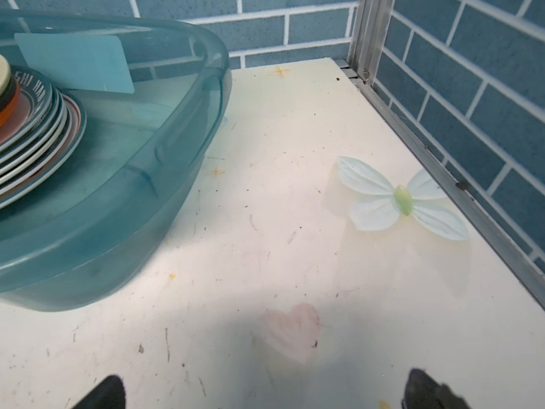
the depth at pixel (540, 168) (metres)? Roughly 0.251 m.
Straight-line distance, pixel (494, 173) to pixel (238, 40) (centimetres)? ~34.1 cm
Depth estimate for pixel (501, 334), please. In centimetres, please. 17.5 cm or so.
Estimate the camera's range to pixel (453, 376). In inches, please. About 6.2 in from the camera.
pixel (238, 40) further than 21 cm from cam Yes
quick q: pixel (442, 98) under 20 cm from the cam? No
